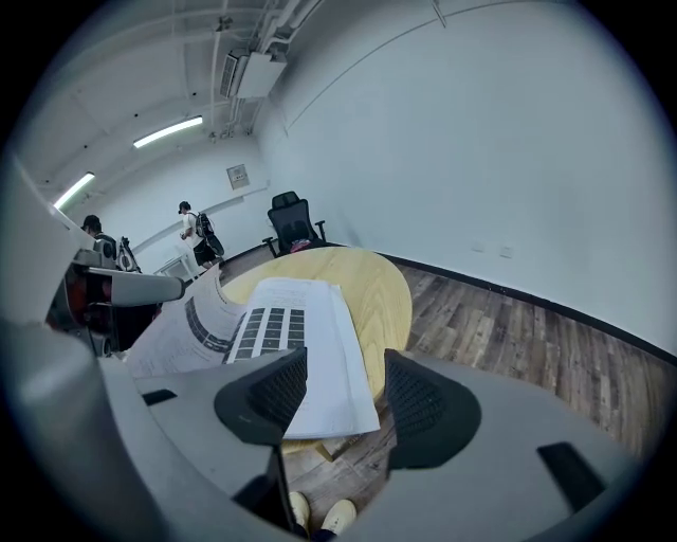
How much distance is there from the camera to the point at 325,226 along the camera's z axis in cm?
264.7

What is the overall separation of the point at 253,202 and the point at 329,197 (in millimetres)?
2696

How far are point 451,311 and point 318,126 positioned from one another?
2506 millimetres

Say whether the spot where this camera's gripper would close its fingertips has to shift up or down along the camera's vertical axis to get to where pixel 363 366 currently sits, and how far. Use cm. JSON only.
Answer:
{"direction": "down", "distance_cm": 5.8}

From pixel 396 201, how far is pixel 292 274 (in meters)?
1.406

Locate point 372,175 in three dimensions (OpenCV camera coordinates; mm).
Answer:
(326, -1027, 1478)

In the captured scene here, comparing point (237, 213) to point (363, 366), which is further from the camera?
point (237, 213)

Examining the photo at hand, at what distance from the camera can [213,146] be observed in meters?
2.572

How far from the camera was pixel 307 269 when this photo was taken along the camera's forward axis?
1.475 ft

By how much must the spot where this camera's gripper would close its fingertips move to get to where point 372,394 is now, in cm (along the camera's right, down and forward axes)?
(4.0, 7.4, 3.8)

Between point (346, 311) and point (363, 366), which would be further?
point (346, 311)

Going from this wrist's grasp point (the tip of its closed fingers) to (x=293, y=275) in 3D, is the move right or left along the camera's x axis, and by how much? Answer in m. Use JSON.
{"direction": "left", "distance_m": 0.127}

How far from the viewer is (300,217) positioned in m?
1.887

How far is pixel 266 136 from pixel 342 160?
2.562m

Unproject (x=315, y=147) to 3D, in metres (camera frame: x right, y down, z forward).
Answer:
(-0.353, -1.754, 1.853)

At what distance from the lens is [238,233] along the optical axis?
3.666m

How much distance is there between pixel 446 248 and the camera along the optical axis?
1.265 meters

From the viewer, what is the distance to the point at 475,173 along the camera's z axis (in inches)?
31.74

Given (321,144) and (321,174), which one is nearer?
(321,144)

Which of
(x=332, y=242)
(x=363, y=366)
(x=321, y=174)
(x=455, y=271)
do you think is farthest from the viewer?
(x=332, y=242)

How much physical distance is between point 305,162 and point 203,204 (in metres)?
2.804

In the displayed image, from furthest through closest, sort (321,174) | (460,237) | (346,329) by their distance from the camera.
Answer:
(321,174) → (460,237) → (346,329)

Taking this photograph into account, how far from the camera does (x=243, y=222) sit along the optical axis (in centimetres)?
366.8

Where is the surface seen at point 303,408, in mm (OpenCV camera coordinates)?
(-41, 143, 139)

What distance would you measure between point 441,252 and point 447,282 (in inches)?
11.05

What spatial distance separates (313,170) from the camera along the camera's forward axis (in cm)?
213.7

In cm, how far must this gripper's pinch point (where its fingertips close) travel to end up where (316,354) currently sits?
10.9
